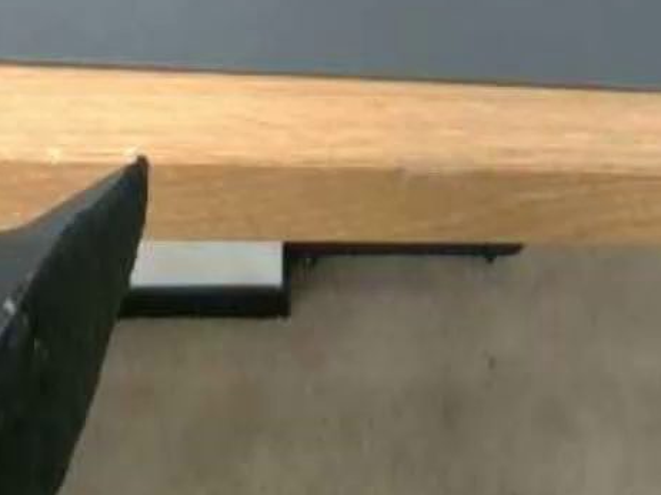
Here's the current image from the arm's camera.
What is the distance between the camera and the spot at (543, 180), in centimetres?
19.9 centimeters
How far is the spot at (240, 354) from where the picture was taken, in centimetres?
117.7 centimeters
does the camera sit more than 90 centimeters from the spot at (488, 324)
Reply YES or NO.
YES
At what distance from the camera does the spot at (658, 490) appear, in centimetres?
106.7 centimeters
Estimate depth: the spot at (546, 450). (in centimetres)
110.0 centimeters
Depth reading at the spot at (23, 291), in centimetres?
9.2 centimeters
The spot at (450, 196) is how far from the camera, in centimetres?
20.0 centimeters
